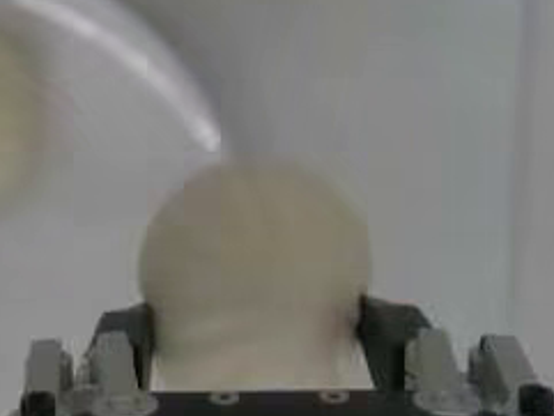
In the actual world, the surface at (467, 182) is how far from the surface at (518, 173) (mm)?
38 millimeters
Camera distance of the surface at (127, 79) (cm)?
34.9 centimeters
